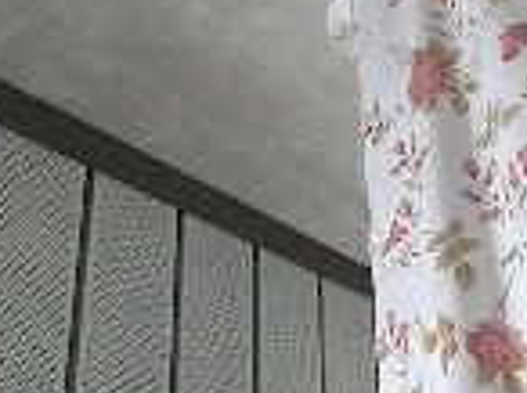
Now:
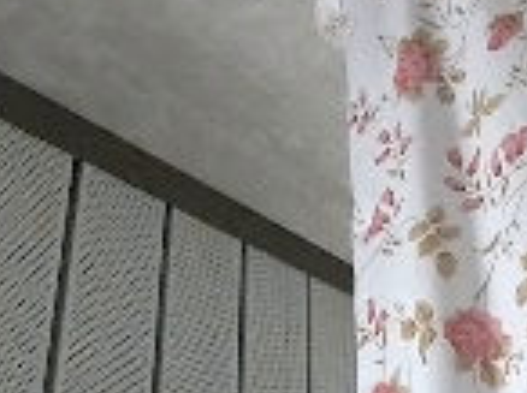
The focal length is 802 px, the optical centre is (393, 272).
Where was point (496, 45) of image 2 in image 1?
[509, 55]
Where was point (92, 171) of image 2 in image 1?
[106, 181]
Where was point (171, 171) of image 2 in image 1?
[183, 178]
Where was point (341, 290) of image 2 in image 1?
[353, 292]
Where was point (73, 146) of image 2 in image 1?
[87, 156]
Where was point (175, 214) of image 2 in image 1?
[188, 220]
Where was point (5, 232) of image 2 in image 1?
[22, 245]
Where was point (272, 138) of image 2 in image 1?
[283, 143]
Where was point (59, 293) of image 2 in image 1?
[76, 304]
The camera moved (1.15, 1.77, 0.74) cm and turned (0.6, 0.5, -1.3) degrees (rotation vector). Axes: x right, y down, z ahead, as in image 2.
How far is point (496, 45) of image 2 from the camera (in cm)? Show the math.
Match in image 1: (509, 55)
Lens distortion: small, but non-square pixels can throw off triangulation
Depth by eye: about 74.6 cm
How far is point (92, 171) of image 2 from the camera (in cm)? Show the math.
Match in image 1: (106, 181)
Lens distortion: small, but non-square pixels can throw off triangulation
Depth by eye: about 141.2 cm
